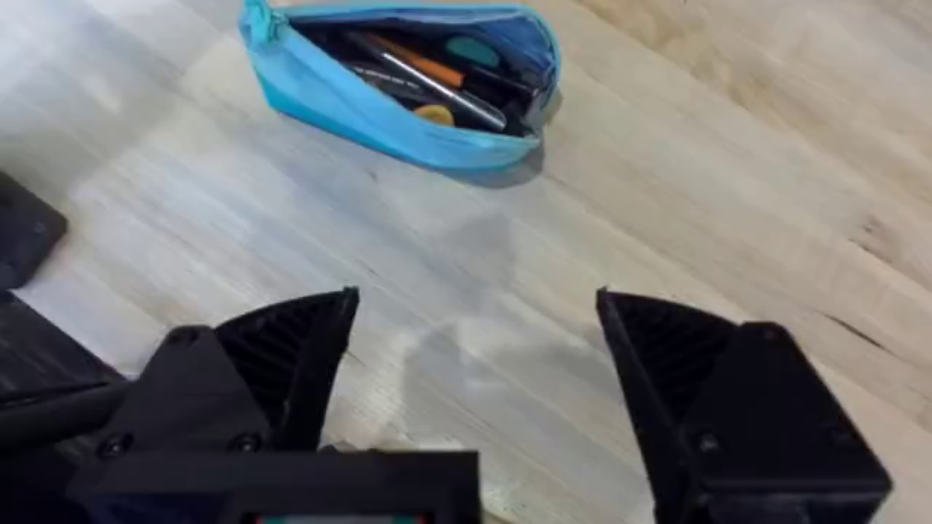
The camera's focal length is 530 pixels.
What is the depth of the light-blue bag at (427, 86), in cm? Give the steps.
Actual size ≈ 22.1 cm
Opposite edges: (261, 83), (555, 89)
Size in pixels = √((555 − 261)² + (89 − 83)²) = 294 px
Depth = focal length × actual size ÷ size in pixels = 530 × 22.1 ÷ 294 = 39.8 cm
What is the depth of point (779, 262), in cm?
41.0
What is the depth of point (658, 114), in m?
0.425
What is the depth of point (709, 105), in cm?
42.5
